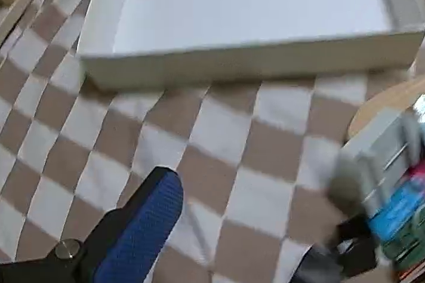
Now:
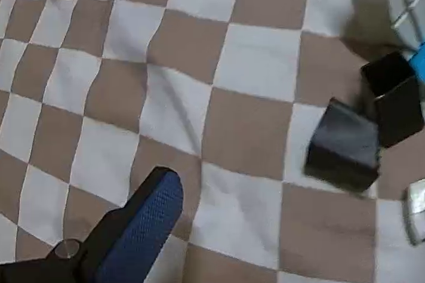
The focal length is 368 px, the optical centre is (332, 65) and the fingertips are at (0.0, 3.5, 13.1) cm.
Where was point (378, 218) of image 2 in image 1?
out of view
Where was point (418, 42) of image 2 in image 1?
[380, 207]
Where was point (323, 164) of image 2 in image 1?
out of view
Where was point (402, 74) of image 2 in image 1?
[365, 231]
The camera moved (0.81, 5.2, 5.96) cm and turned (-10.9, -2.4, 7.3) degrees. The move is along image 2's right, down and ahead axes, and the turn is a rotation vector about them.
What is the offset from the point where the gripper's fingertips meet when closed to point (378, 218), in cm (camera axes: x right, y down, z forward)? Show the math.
Match in image 1: out of view, so can't triangulate
Estimated depth: about 14.4 cm
Right of the camera: about 1.9 cm
Down from the camera: about 6.4 cm
From the fingertips = (right, down, depth) - fingertips = (1.9, 6.4, 14.4) - (0.0, 3.5, 13.1) = (1.9, 2.9, 1.3) cm
Between the fingers? no
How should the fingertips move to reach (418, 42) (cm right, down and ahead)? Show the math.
Match in image 1: (380, 207)
Lens distortion: too large to triangulate
Estimated depth: about 16.9 cm
Right of the camera = (x - centre x) * depth / focal length = (418 - 332) * 16.9 / 368 = 3.9 cm
Down from the camera = (y - centre y) * depth / focal length = (42 - 65) * 16.9 / 368 = -1.1 cm
From the fingertips = (right, down, depth) - fingertips = (3.9, -1.1, 16.9) - (0.0, 3.5, 13.1) = (3.9, -4.6, 3.8) cm
Between the fingers? no
